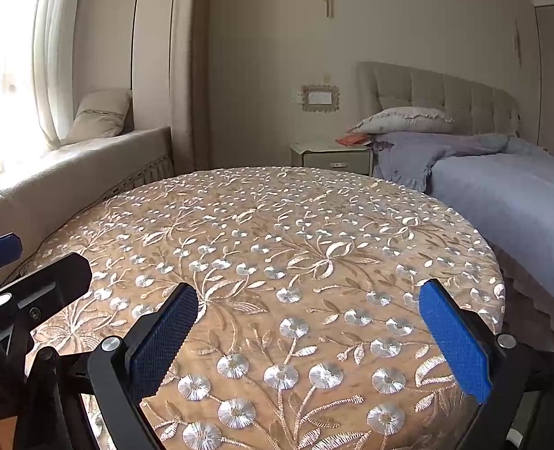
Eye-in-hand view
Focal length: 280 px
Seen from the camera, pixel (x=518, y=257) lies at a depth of 62 centimetres.
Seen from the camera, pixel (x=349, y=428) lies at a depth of 13 centimetres.
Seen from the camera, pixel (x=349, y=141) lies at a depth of 176 centimetres.
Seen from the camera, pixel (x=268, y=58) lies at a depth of 164 centimetres.
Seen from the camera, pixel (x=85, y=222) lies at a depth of 45 centimetres.
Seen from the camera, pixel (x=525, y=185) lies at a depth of 70 centimetres.
